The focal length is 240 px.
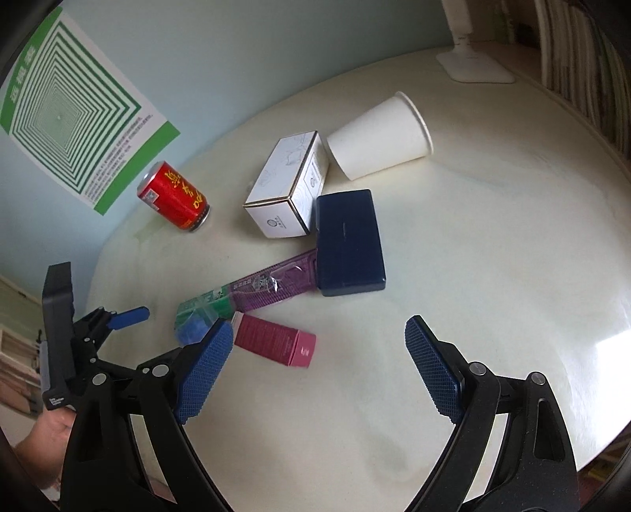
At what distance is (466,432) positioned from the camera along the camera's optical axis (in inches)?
1.65

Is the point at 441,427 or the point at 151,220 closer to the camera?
the point at 441,427

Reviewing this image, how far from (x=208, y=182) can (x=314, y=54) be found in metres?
0.338

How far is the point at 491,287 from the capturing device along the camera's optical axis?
0.469ft

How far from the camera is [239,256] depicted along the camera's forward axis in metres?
0.267

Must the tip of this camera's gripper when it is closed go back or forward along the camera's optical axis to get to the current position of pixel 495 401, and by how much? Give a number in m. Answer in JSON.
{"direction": "back", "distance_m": 0.080}

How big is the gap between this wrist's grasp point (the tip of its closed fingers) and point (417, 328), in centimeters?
5.4

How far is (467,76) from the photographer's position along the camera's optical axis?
0.804ft

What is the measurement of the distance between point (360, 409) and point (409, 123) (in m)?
0.228

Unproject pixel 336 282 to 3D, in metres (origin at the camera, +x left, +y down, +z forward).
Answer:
(-0.012, 0.019, 0.174)

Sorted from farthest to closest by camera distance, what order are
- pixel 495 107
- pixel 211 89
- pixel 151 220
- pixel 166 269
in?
pixel 151 220 > pixel 211 89 > pixel 166 269 > pixel 495 107

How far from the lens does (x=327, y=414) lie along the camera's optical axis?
0.154m

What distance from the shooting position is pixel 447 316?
150 mm

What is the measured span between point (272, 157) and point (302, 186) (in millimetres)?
58

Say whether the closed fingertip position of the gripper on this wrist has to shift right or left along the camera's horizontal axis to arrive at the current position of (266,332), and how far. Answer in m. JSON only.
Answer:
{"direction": "left", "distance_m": 0.041}

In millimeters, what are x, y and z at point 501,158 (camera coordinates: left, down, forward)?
(-185, -99, 177)

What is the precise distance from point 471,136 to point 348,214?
17.4cm

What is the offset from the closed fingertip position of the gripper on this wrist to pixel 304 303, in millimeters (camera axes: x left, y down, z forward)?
(14, 4, 75)

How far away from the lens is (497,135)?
0.619 ft

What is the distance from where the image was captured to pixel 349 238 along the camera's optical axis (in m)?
0.187

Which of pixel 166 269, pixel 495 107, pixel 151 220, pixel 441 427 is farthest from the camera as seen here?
pixel 151 220

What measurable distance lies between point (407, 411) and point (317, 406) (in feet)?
0.221

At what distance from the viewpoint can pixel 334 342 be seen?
179mm

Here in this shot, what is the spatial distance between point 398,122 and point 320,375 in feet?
0.712

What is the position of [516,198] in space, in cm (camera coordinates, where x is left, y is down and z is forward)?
(-17.5, -5.2, 15.6)

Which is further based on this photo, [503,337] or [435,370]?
[503,337]

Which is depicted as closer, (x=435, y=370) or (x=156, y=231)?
(x=435, y=370)
